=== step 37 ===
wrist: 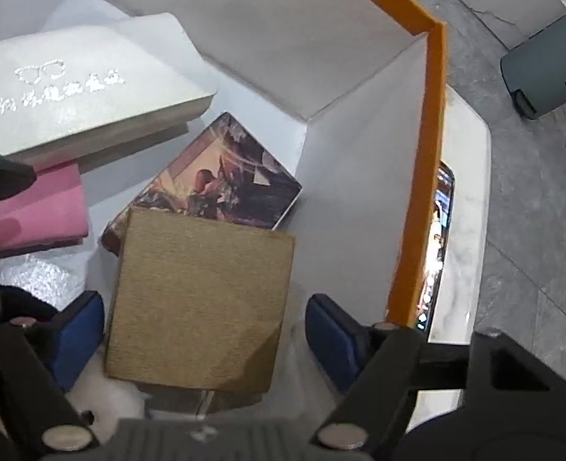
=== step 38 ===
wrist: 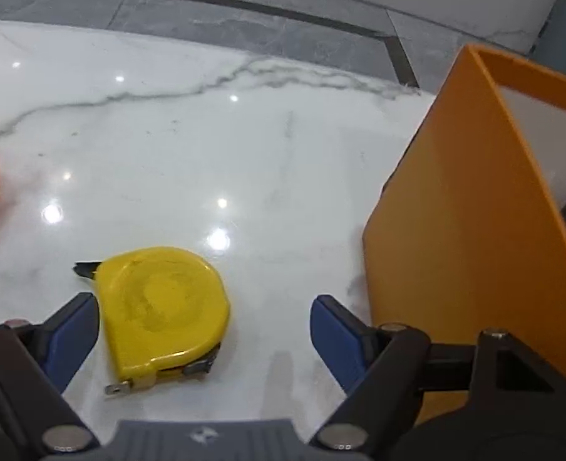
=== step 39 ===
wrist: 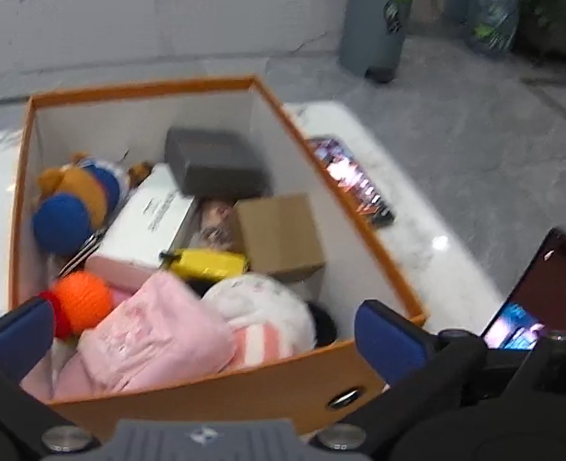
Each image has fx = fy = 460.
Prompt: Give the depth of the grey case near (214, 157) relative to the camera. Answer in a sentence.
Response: The grey case near (214, 157) sits 39.9 centimeters from the camera.

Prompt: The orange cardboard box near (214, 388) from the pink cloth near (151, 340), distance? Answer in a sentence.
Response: The actual distance between the orange cardboard box near (214, 388) and the pink cloth near (151, 340) is close to 5.2 centimeters.

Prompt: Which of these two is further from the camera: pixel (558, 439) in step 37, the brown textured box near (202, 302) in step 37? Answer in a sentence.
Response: Given pixel (558, 439) in step 37 and the brown textured box near (202, 302) in step 37, the farther one from the lens is the brown textured box near (202, 302) in step 37.

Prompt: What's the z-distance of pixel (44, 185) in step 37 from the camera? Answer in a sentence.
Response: The range from the camera to pixel (44, 185) in step 37 is 17.3 centimeters.

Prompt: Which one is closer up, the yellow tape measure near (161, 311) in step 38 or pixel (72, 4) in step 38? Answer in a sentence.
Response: Of the yellow tape measure near (161, 311) in step 38 and pixel (72, 4) in step 38, nearest the camera position is the yellow tape measure near (161, 311) in step 38.

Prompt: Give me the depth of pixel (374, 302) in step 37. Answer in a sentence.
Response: In camera coordinates, pixel (374, 302) in step 37 has a depth of 15.2 centimeters.

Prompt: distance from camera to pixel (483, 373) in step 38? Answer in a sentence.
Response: Relative to the camera, pixel (483, 373) in step 38 sits at a depth of 7.8 centimeters.

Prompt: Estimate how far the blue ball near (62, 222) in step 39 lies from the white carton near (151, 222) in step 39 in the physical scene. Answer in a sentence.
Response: Going straight from the white carton near (151, 222) in step 39 to the blue ball near (62, 222) in step 39 covers 7.2 centimeters.

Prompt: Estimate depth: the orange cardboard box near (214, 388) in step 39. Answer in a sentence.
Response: From where the picture was taken, the orange cardboard box near (214, 388) in step 39 is about 20.9 centimeters away.

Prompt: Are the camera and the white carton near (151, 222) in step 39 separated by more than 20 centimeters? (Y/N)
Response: Y

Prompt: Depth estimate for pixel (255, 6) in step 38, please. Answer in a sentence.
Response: The z-distance from the camera to pixel (255, 6) in step 38 is 117.8 centimeters.

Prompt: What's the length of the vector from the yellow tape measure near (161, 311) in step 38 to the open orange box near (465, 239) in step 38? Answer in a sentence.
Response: The distance of the yellow tape measure near (161, 311) in step 38 from the open orange box near (465, 239) in step 38 is about 10.9 centimeters.

